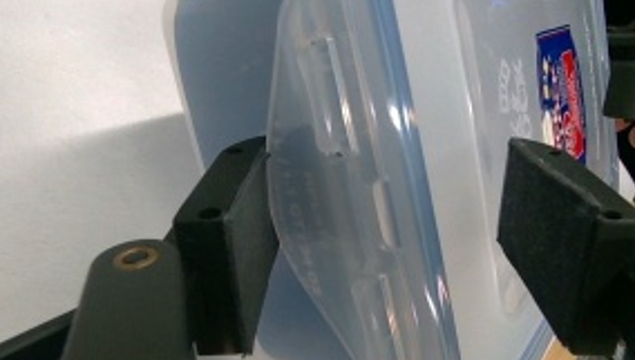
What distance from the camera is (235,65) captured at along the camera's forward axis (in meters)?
0.13

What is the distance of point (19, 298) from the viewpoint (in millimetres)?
117

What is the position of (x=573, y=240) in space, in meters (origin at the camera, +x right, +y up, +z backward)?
(0.043, -0.010, -0.077)

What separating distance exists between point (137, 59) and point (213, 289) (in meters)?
0.12

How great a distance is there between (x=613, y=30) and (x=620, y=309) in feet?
0.80

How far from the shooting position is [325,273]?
0.362 ft

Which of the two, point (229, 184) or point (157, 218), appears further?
point (157, 218)

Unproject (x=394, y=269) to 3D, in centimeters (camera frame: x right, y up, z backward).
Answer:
(1.6, -1.8, -9.7)

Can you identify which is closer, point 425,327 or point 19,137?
point 425,327

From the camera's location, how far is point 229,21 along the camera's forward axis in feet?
0.40

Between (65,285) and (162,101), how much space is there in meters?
0.07

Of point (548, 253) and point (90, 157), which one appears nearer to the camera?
point (548, 253)

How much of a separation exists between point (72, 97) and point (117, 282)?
98 mm

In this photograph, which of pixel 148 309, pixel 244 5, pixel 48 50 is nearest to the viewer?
pixel 148 309

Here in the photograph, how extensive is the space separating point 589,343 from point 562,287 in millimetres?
10

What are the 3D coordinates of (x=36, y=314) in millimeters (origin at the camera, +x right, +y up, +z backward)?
(-65, -31, -118)

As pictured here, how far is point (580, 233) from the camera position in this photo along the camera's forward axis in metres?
0.07

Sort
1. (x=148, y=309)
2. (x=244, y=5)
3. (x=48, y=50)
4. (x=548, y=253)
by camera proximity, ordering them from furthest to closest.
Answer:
(x=48, y=50) > (x=244, y=5) > (x=548, y=253) > (x=148, y=309)

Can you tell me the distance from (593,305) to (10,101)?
0.486 ft

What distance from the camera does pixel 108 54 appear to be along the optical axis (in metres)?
0.16

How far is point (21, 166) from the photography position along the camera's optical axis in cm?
13.1

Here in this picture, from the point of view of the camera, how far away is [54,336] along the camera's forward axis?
0.237ft

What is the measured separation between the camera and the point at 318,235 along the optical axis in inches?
4.17
